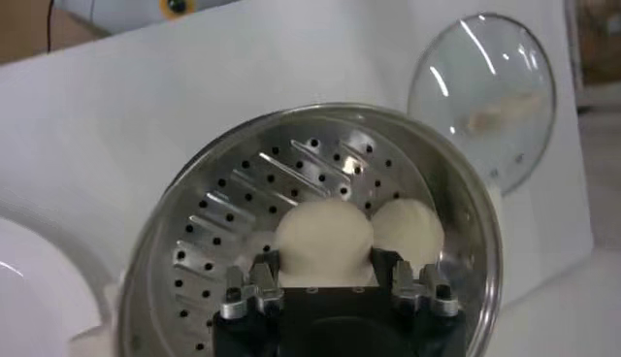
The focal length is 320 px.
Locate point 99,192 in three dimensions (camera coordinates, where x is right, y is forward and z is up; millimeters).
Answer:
(-249, 370, -9)

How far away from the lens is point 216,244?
27.5 centimetres

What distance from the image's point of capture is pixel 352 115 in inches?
10.06

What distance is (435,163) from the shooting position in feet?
0.917

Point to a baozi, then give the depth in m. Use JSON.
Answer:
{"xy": [323, 241], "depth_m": 0.225}

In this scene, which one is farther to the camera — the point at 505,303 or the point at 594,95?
the point at 594,95

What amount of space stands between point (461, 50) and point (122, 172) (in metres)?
0.502

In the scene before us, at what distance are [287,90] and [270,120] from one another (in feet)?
0.683

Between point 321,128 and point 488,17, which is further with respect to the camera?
point 488,17

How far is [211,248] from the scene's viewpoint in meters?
0.273

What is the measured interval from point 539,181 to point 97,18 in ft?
3.447

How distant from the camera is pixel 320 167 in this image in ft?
0.953

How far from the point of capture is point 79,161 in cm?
36.0

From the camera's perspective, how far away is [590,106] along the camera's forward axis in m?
1.208

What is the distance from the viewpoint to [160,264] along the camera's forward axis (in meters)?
0.259

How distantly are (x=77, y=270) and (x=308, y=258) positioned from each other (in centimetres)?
29.3

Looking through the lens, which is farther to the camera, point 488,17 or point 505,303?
point 505,303

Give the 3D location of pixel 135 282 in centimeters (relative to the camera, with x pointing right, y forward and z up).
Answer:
(-13.1, 23.4, -7.3)
